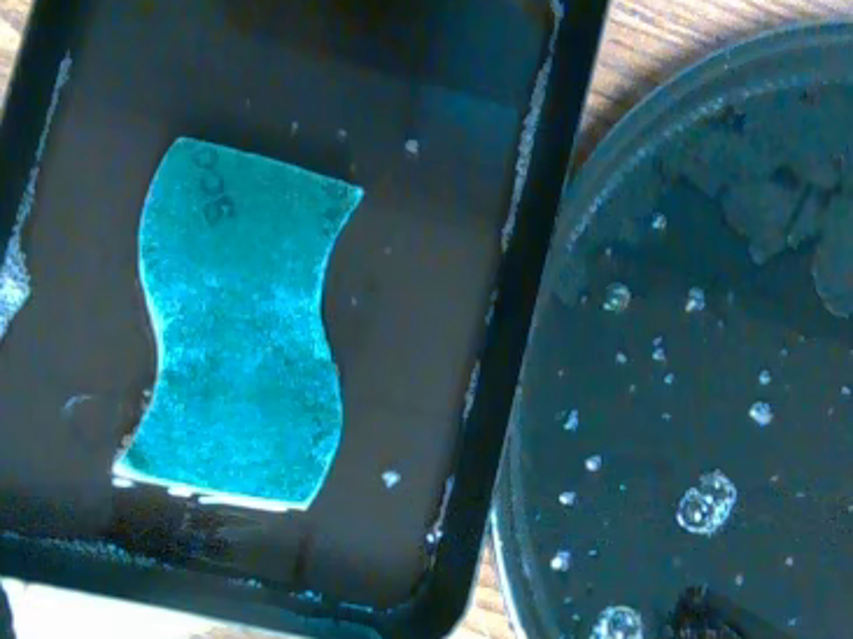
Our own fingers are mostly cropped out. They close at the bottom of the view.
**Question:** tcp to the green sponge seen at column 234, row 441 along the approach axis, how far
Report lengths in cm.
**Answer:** 16.2

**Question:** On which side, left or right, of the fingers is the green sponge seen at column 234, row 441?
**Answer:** left

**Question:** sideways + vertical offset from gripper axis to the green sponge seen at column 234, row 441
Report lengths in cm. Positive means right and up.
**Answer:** [-3.9, -7.5]

